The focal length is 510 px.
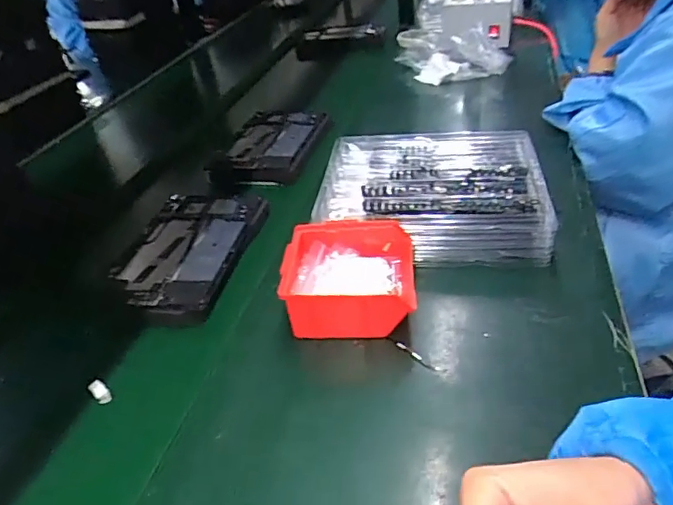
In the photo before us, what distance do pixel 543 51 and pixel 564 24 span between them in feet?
1.527

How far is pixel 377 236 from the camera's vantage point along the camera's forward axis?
587mm

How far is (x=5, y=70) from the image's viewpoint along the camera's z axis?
3.274 feet

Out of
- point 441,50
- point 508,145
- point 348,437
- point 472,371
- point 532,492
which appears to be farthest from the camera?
point 441,50

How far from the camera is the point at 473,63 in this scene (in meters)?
1.071

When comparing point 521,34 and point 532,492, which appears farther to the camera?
point 521,34

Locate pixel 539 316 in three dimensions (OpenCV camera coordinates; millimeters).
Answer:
(207, 66, 522)

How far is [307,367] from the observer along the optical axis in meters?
0.495

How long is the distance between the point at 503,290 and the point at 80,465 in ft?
1.507

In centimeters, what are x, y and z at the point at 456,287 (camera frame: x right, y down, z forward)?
(13.8, 4.0, 58.5)

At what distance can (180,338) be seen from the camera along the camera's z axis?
0.559 m

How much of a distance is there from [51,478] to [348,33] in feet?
4.099

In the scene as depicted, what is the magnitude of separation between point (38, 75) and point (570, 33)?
1.452 meters

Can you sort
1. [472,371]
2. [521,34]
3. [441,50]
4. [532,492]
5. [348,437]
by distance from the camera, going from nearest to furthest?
[532,492]
[348,437]
[472,371]
[441,50]
[521,34]

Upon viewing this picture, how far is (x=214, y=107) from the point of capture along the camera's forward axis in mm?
1378

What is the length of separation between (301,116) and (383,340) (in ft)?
1.878

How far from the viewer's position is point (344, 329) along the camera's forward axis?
0.515m

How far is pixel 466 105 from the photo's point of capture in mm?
1030

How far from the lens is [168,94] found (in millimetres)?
1332

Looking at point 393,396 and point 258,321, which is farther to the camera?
point 258,321

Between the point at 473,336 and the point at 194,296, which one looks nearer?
the point at 473,336

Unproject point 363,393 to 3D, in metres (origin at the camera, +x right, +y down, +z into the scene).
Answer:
(0.025, 0.130, 0.471)

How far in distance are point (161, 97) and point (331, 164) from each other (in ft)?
2.691
